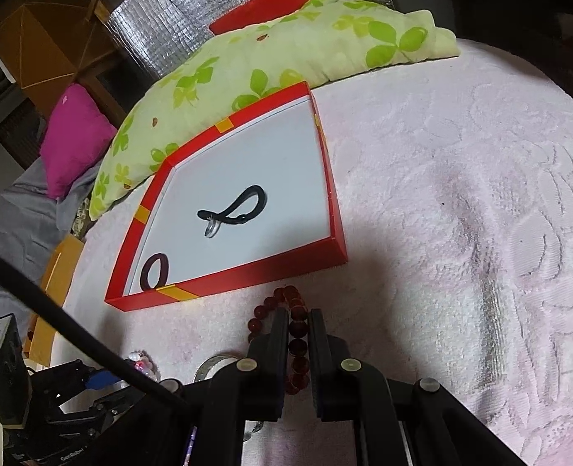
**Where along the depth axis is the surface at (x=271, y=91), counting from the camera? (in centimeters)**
About 35 cm.

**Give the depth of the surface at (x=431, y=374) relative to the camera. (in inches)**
Looks like 4 in.

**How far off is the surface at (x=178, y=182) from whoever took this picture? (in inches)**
That's 14 in.

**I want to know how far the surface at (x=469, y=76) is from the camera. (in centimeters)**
I'd say 22 cm.

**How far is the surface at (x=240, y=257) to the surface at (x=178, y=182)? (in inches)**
Just about 9 in.

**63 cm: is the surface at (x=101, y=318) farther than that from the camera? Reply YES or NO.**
NO

